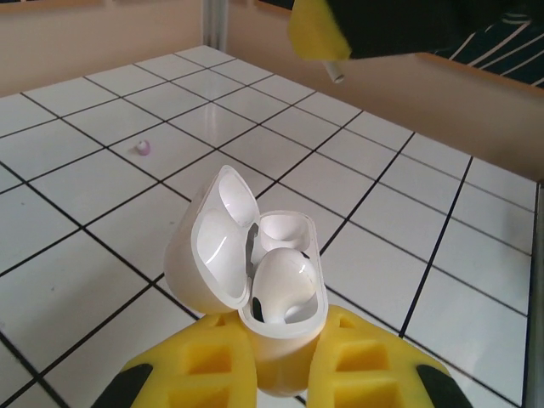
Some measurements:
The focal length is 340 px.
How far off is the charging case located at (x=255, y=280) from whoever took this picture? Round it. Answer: 8 cm.
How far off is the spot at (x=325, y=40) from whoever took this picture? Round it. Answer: 13 cm.
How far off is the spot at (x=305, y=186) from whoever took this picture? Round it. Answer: 43 cm.
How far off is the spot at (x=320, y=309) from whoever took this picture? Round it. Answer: 8 cm.
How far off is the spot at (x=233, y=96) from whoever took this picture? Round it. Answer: 59 cm.
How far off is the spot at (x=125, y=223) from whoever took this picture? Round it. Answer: 34 cm.
